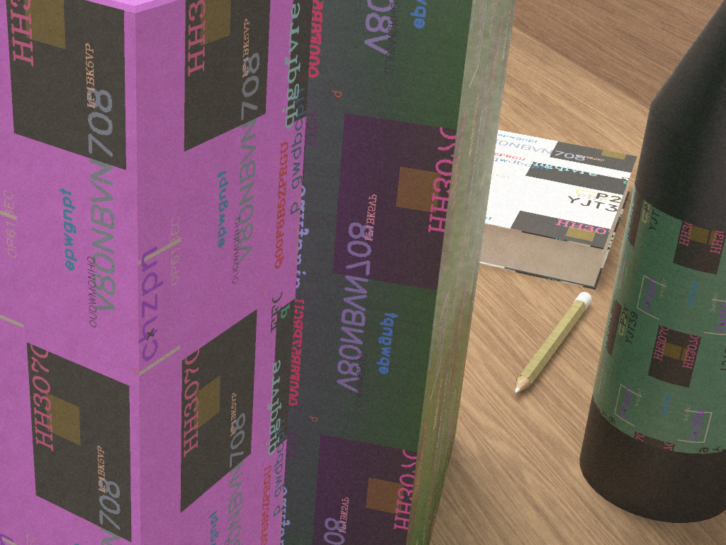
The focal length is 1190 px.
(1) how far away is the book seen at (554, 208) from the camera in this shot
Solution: 79.5 cm
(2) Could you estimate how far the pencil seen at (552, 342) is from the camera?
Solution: 68.1 cm
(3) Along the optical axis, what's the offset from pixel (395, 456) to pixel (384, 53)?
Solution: -5.7 cm
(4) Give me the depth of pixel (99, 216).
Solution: 20.3 cm
